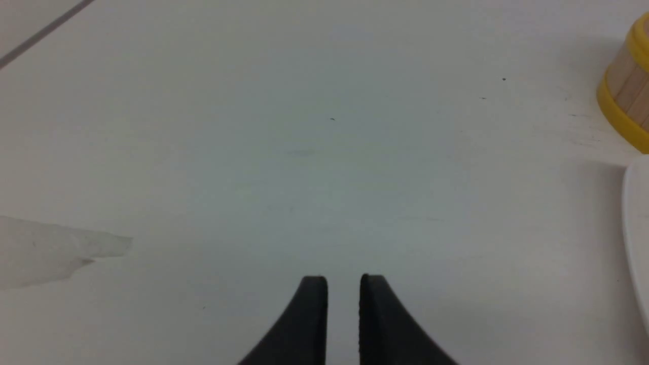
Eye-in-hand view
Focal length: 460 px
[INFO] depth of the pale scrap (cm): 25.7
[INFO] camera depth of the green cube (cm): Green cube not visible.
